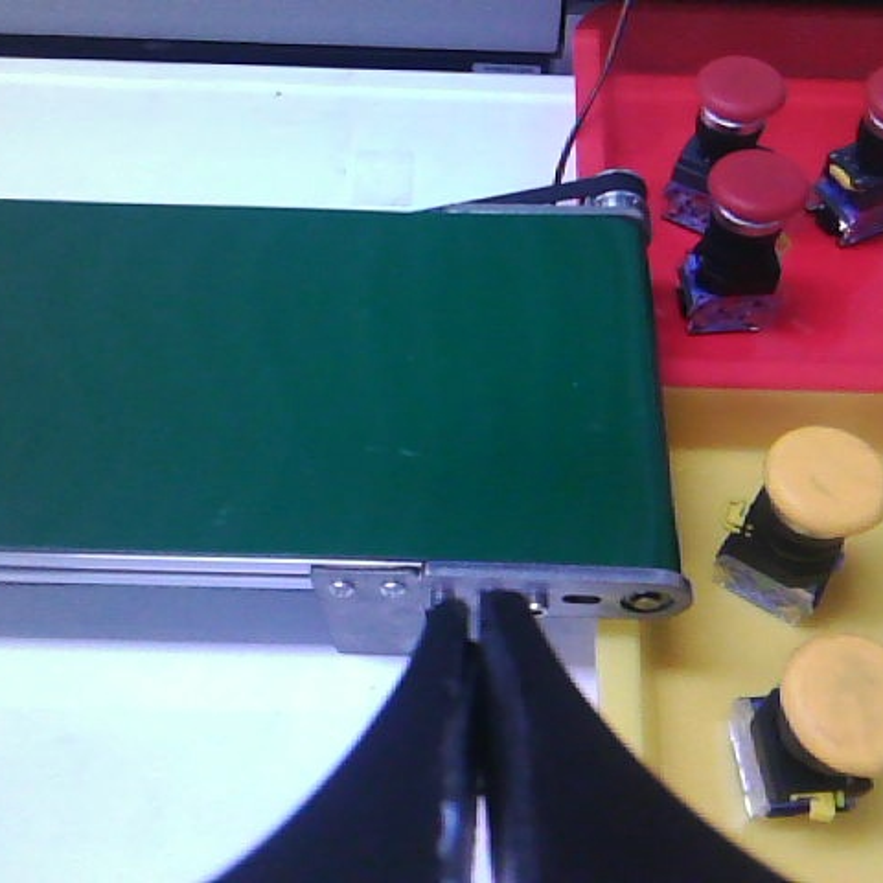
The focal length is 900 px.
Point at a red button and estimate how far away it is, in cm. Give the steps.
Location: (740, 87)
Opposite edges: (698, 81), (785, 98)
Span in the image = √((785 - 698)² + (98 - 81)²) = 89 px
True span ≈ 3.6 cm
Depth = focal length · true span / span in the image = 900 · 3.6 / 89 = 36.4 cm
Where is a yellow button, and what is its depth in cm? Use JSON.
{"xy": [854, 699], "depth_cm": 23.9}
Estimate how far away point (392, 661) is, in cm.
32.7
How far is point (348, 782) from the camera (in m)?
0.075
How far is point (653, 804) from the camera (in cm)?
7.1
